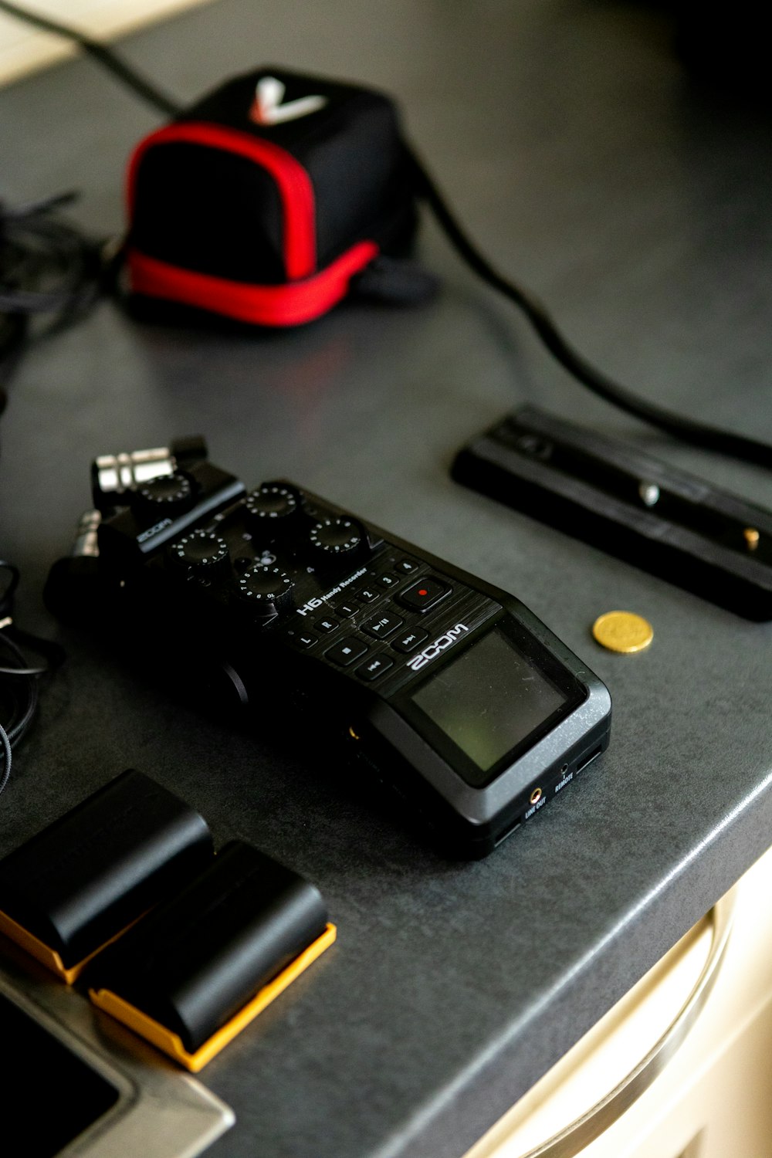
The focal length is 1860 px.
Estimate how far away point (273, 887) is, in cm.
54.0
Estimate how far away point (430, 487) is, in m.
0.73
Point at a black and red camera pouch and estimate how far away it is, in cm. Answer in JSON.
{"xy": [270, 198], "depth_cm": 79.1}
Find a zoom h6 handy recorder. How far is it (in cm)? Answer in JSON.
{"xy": [352, 643], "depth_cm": 59.1}
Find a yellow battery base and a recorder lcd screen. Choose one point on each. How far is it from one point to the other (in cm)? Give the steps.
Yellow battery base: pixel (228, 1028), depth ≈ 52.6 cm
Recorder lcd screen: pixel (489, 699), depth ≈ 58.2 cm
Difference in the image plane ≈ 11.8 cm
Depth difference = 58.2 - 52.6 = 5.6 cm
Total distance = sqrt(difference in the image plane^2 + depth difference^2) = sqrt(11.8^2 + 5.6^2) = 13.1 cm
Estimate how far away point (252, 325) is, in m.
0.83
